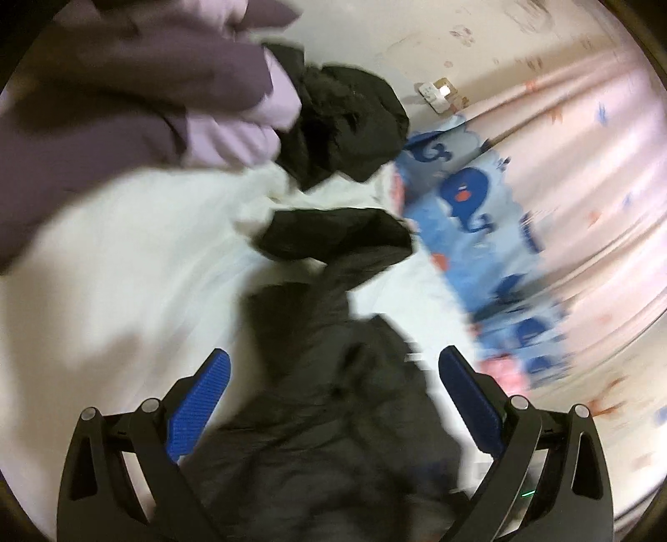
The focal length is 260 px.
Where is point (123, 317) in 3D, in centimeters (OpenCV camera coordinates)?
(-15.6, 2.8, 14.2)

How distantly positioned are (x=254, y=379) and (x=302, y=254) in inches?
6.79

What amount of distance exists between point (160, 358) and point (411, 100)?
47.51 inches

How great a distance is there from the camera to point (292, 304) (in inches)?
10.99

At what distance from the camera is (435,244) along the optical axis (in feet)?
3.321

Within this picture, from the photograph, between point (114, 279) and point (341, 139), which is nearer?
point (114, 279)

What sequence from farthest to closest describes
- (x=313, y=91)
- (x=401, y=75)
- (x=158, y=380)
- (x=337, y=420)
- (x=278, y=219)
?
(x=401, y=75)
(x=313, y=91)
(x=278, y=219)
(x=337, y=420)
(x=158, y=380)

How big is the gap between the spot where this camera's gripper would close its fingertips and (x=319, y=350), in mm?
103

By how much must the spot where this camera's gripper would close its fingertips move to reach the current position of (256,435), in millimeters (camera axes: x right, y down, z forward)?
(-65, 97, 50)

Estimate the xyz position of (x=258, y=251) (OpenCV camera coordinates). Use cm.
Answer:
(-10.6, -3.9, 34.6)

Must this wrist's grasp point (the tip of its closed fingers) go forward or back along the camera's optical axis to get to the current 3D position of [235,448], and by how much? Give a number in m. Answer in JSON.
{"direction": "forward", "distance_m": 0.035}

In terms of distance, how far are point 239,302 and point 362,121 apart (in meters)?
0.430

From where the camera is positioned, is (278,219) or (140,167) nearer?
(140,167)

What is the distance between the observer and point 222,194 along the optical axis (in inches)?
10.10

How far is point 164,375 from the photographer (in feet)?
0.553

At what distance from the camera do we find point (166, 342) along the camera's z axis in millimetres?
183

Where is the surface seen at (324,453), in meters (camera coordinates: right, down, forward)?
(-0.009, 0.166, 0.205)

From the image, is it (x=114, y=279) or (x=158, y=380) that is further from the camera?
(x=158, y=380)

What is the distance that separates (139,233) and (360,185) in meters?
0.650

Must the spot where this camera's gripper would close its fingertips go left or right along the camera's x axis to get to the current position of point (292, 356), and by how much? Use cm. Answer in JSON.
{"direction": "left", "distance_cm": 3.7}

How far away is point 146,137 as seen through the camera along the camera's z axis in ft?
0.355

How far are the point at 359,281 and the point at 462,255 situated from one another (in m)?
0.899

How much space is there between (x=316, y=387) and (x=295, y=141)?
35.7 centimetres

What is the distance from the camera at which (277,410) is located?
0.646 feet

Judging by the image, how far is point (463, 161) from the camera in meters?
0.846

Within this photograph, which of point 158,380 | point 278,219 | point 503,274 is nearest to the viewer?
point 158,380

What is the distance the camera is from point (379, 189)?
81.4 centimetres
